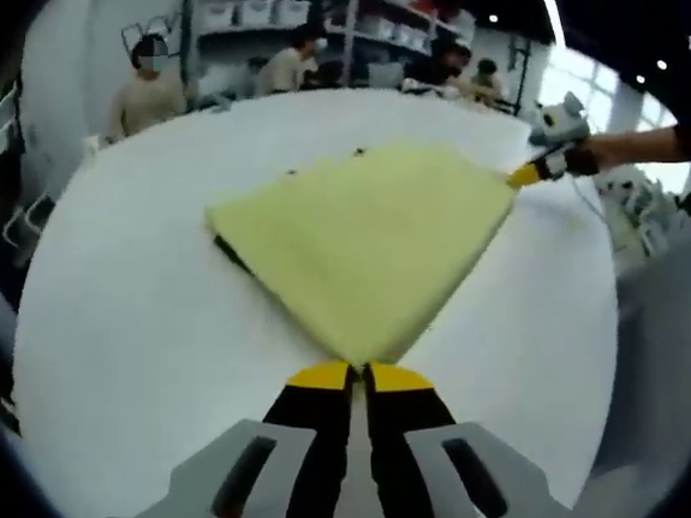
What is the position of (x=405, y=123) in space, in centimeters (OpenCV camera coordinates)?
(15.0, -34.5, 57.3)

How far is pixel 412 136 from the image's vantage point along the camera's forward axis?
485 millimetres

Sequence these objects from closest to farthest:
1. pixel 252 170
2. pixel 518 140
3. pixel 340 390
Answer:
1. pixel 340 390
2. pixel 252 170
3. pixel 518 140

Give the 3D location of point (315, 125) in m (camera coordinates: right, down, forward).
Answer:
(-0.067, -0.285, 0.493)

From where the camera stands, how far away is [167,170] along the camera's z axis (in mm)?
329

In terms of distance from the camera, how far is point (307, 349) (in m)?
0.15

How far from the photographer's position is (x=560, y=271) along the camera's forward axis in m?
0.21

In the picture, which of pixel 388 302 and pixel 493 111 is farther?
pixel 493 111

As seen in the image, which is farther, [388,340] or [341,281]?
[341,281]

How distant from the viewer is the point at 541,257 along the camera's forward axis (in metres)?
0.22

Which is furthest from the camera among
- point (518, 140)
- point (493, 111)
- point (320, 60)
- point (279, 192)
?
point (320, 60)

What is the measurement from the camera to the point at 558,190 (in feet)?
1.27

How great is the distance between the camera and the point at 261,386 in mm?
128

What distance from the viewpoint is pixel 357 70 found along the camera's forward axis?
7.238ft

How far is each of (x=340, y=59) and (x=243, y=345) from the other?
3.03 metres

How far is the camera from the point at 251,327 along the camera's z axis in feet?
0.51

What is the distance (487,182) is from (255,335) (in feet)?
1.14

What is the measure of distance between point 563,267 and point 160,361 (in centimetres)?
38.4

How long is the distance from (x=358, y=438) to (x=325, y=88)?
8.575 ft

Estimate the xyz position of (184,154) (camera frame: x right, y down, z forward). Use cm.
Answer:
(-30.2, -18.9, 37.6)

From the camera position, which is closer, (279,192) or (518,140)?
(279,192)

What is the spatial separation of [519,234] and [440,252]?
0.442 feet

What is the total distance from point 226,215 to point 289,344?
0.15 meters
